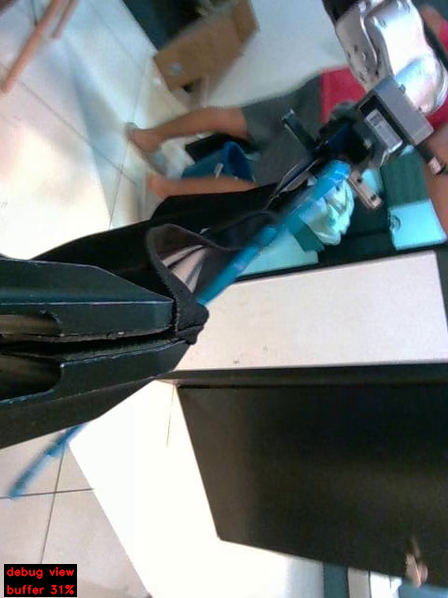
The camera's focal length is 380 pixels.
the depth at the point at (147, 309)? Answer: 3.2 inches.
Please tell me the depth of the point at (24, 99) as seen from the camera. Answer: It's roughly 42.4 inches from the lens.
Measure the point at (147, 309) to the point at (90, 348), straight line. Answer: It comes to 0.6 inches.
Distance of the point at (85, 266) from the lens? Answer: Estimated at 2.8 inches.
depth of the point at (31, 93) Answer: Maybe 43.2 inches.
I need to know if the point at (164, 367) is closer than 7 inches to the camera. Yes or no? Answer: Yes.
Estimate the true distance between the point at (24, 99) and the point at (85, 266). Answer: I'd say 50.4 inches.
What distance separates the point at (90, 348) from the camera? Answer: Its depth is about 2.8 inches.
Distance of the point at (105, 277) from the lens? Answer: Approximately 2.9 inches.
